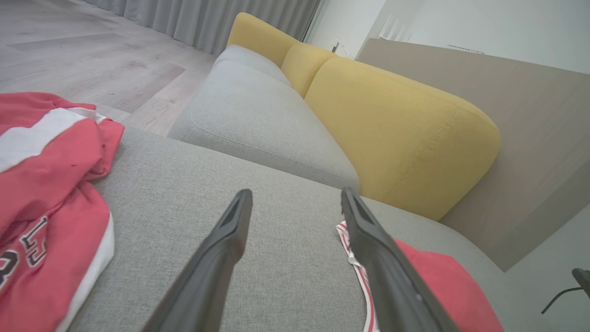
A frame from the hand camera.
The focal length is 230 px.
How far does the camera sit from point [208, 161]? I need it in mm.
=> 352 millimetres
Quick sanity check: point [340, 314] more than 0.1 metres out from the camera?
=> Yes
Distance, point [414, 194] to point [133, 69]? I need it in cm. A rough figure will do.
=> 184 centimetres
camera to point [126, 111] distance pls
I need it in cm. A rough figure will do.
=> 104 centimetres
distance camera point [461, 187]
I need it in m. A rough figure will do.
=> 0.70 metres
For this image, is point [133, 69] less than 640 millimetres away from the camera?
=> No
